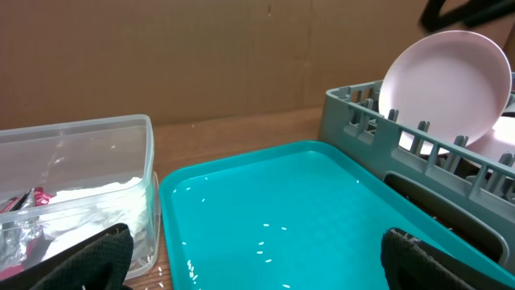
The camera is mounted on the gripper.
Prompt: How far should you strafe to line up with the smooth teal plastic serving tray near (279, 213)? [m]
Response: right 0.028 m

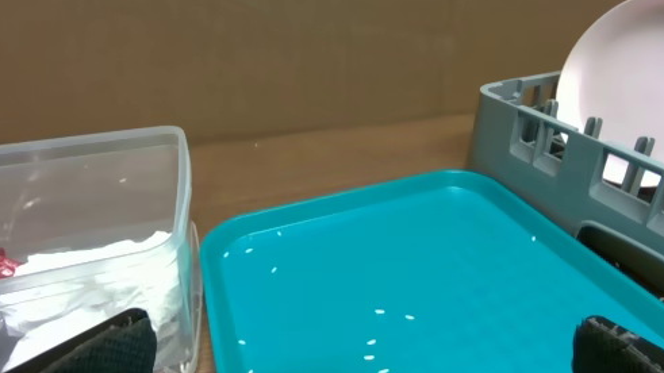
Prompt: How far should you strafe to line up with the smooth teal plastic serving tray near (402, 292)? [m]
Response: right 0.028 m

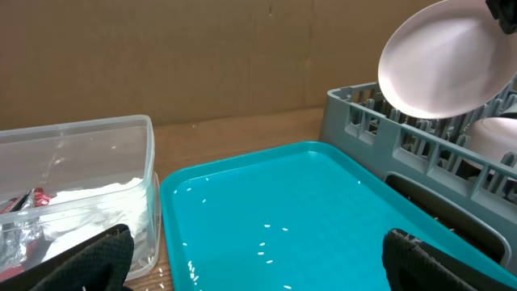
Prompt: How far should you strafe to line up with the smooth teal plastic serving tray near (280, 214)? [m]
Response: right 0.028 m

